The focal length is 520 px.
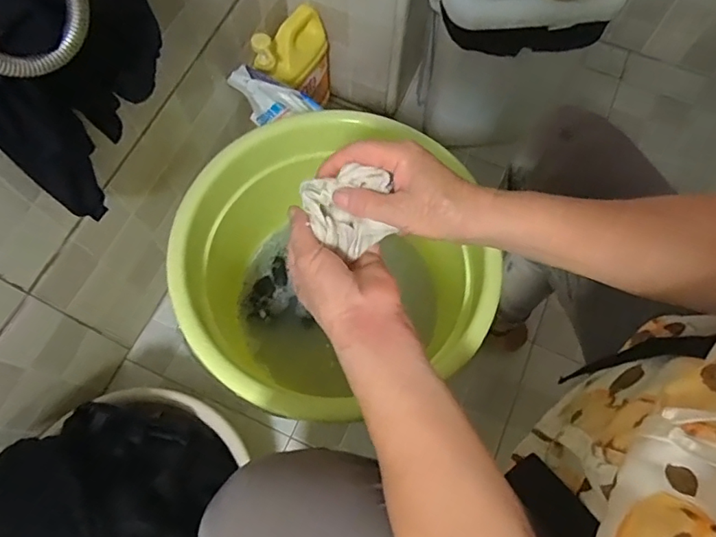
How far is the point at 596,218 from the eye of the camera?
366mm

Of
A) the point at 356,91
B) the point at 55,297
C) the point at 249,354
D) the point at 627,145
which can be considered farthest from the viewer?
the point at 356,91

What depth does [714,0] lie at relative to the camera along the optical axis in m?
0.99

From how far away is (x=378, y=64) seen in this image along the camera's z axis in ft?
3.01

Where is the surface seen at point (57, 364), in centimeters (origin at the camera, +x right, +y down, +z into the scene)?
(-39.5, 12.6, 69.0)

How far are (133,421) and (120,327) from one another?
0.20 m

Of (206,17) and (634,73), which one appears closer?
(206,17)

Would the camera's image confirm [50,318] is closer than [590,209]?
No

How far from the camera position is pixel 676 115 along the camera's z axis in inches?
43.79

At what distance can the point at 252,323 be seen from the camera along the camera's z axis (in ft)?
2.44

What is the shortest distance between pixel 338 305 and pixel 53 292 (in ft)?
1.40

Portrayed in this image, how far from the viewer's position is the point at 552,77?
1134 millimetres

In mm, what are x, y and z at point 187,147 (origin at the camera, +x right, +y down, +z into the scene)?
(-253, -179, 780)

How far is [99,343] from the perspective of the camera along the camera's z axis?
2.492ft

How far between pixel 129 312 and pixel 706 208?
76.6cm

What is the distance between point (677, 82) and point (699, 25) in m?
0.11

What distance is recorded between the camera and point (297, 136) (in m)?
0.63

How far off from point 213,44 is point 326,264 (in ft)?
1.60

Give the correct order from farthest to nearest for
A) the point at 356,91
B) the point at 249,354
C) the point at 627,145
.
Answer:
the point at 356,91 → the point at 249,354 → the point at 627,145

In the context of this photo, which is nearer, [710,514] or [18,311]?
[710,514]

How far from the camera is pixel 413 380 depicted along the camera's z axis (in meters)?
0.35

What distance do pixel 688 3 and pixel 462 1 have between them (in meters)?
0.61

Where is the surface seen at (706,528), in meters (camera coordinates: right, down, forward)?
(0.154, 0.115, 0.228)
